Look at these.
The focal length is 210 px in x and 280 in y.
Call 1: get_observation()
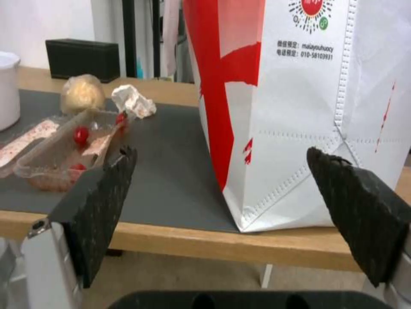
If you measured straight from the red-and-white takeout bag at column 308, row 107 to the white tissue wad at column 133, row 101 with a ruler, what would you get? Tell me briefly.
Just about 39.2 cm.
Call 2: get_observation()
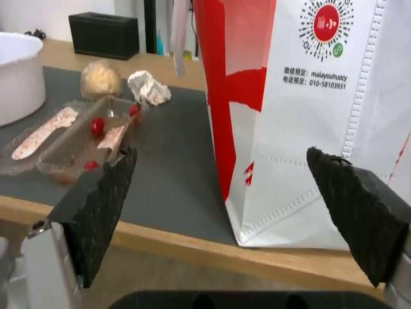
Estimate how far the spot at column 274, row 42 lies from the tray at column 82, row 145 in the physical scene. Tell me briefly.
Around 33.7 cm.
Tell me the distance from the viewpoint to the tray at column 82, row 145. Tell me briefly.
36.5 cm, roughly.
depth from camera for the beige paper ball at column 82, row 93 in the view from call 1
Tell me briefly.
Around 46.6 cm.
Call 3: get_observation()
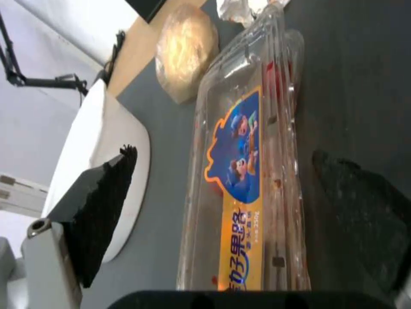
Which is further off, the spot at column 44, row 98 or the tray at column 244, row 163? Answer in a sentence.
The spot at column 44, row 98 is further.
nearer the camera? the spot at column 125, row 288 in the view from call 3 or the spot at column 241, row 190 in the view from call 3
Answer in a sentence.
The spot at column 241, row 190 in the view from call 3 is closer to the camera.
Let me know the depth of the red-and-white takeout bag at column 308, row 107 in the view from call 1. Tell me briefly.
21.9 cm, roughly.
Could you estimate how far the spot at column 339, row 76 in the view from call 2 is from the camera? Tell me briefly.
Somewhere near 18.9 cm.
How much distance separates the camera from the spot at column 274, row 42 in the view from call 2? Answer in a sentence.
The depth is 18.7 cm.
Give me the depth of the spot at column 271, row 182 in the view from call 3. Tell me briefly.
Close to 13.6 cm.
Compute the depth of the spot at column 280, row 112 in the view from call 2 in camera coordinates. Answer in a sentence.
The camera is 20.6 cm from the spot at column 280, row 112 in the view from call 2.
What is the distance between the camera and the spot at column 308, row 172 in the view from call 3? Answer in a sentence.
That's 15.8 cm.
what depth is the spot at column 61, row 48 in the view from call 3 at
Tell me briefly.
Approximately 83.0 cm.
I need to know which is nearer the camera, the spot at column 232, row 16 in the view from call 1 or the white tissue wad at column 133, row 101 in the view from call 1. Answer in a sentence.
It's the spot at column 232, row 16 in the view from call 1.
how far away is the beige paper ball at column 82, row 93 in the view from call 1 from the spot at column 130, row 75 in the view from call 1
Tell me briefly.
Around 56.0 cm, point to point.
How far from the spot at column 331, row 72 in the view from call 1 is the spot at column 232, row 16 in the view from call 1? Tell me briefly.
Around 11.0 cm.
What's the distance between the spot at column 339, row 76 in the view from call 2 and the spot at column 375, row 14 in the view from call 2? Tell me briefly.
Best guess: 4.2 cm.
